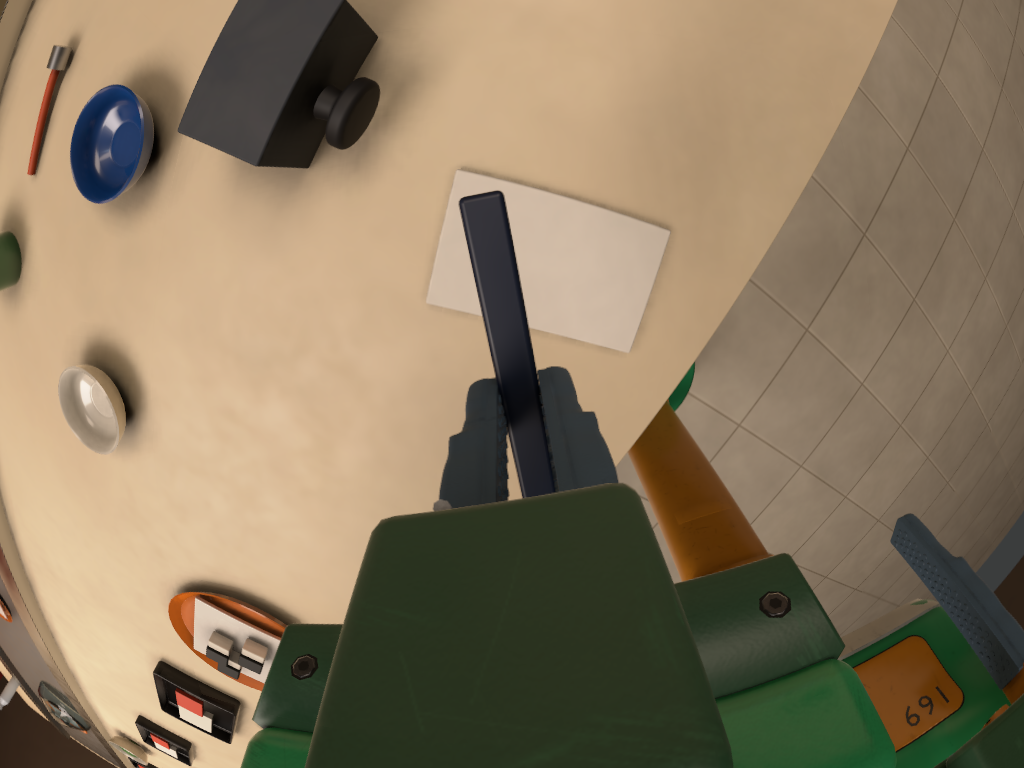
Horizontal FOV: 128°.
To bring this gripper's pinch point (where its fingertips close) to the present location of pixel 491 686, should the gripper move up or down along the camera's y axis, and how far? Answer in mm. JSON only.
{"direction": "down", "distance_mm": 19}

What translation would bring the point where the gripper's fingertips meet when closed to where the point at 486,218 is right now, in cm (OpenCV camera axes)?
(-1.1, -5.3, -3.8)

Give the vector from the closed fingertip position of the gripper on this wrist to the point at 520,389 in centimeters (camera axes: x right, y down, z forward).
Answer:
(-0.1, -0.2, -1.4)

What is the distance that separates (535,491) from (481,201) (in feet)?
0.349

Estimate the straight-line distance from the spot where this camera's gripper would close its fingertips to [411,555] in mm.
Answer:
126

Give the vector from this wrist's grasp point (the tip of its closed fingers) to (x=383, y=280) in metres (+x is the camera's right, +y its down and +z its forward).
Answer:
(-0.098, -0.080, 0.155)

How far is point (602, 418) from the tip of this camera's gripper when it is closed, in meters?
0.219

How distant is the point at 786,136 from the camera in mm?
279

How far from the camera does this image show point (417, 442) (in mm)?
380

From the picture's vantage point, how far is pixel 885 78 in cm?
92.3

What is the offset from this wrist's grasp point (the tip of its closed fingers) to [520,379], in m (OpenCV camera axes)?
(-0.001, -0.005, -0.016)

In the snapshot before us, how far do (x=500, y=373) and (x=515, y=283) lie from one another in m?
0.031

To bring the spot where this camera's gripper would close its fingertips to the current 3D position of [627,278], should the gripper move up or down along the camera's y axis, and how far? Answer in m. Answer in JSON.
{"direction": "up", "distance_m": 0.080}

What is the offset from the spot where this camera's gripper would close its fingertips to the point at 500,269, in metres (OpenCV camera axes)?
(-0.007, -0.039, -0.031)

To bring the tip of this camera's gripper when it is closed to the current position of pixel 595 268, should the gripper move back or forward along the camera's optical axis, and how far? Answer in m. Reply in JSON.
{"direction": "forward", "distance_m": 0.150}

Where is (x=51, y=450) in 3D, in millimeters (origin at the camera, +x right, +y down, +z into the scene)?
(-608, 88, 383)

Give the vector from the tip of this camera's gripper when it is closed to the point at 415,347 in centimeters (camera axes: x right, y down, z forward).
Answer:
(-7.7, -3.1, 17.7)

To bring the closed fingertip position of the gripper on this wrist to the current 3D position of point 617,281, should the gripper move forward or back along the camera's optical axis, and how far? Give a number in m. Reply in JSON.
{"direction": "forward", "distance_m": 0.154}

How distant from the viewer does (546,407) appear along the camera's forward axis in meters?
0.137
